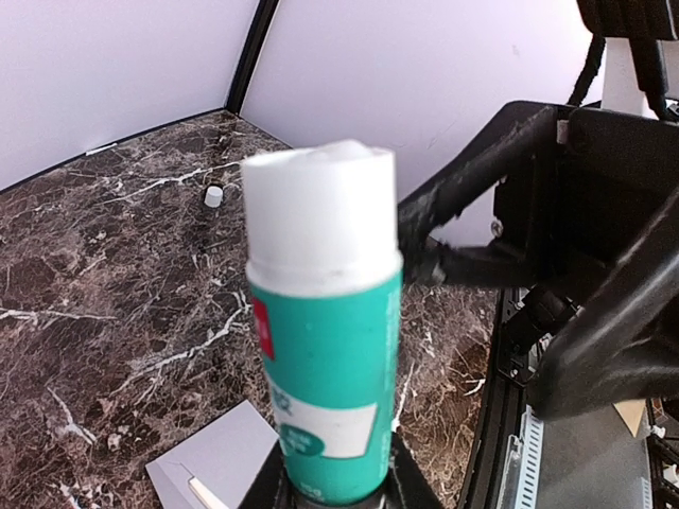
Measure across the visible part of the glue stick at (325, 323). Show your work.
Actual size ≈ 2.0 cm
Edge pixels: (257, 329), (397, 318)
Size in the image = sqrt((397 - 257)^2 + (329 - 318)^2) = 140 px
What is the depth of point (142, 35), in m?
0.47
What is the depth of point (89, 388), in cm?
27.3
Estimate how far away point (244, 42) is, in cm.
71.3
